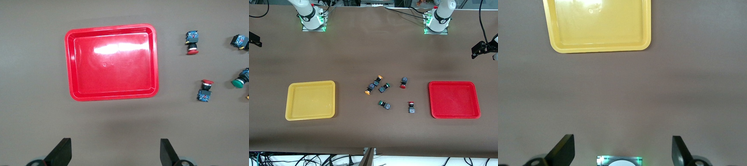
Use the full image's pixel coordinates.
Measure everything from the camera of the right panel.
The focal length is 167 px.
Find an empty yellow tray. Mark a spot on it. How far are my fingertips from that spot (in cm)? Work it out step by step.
Where the fingertips would meet: pixel (624, 138), depth ≈ 16.4 cm
Empty yellow tray: pixel (598, 13), depth ≈ 55.1 cm
Ahead = object depth − fingertip depth = 55.1 − 16.4 = 38.7 cm
Right of the fingertips ≈ -11.4 cm
Down from the fingertips ≈ -27.6 cm
Total distance = √(ahead² + right² + down²) = √(38.7² + (-11.4)² + (-27.6)²) = 48.9 cm
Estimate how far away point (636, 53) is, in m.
0.59
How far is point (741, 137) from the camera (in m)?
0.71
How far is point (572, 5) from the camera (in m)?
0.54
